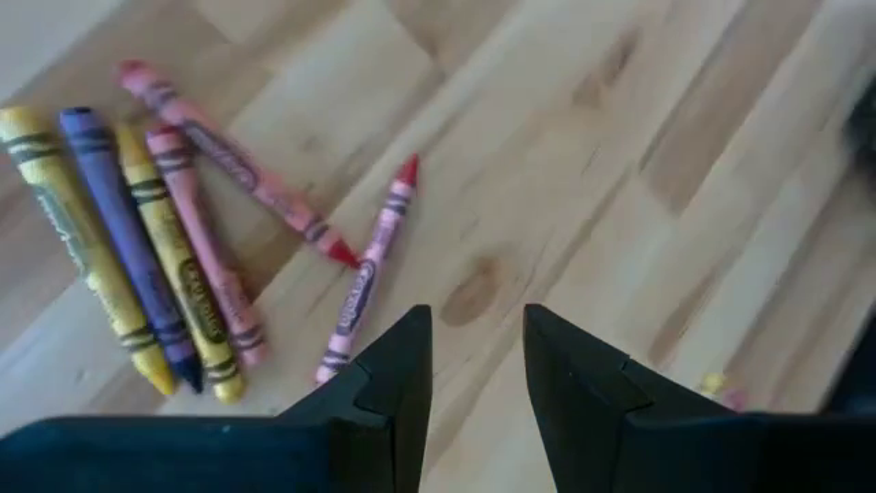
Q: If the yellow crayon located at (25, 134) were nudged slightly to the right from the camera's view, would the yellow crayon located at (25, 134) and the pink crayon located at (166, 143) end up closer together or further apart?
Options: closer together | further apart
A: closer together
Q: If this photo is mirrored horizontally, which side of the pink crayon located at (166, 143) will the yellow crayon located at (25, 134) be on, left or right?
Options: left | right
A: right
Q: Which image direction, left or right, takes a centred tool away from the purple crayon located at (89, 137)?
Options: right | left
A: right
